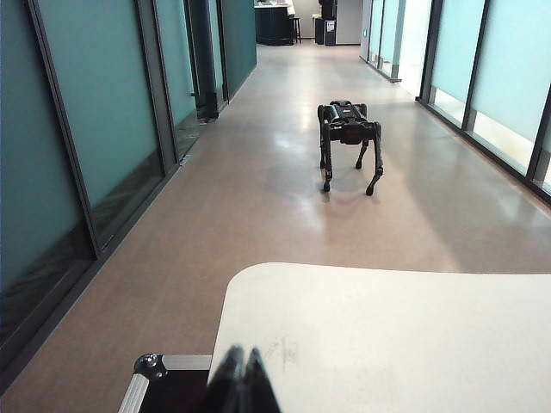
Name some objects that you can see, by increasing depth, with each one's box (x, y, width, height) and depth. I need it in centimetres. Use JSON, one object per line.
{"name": "black quadruped robot", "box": [318, 101, 65, 95], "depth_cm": 212.0}
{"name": "black trash bin", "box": [324, 19, 13, 27], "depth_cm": 699.2}
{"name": "black trash bin", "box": [314, 17, 11, 28], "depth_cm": 708.0}
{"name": "black stool", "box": [292, 17, 9, 27], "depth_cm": 718.7}

